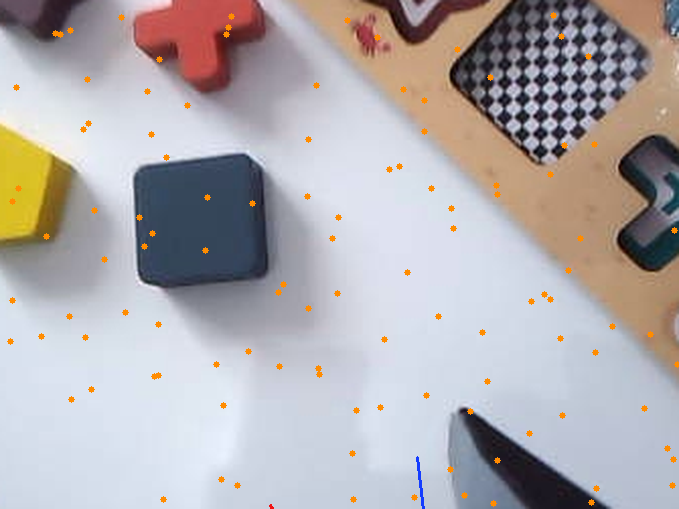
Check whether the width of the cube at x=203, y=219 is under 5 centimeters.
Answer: Yes
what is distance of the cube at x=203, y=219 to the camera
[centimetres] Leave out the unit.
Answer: 25.0
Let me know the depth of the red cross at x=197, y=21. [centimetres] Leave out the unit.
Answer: 25.9
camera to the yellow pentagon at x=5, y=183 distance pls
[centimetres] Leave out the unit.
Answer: 26.7
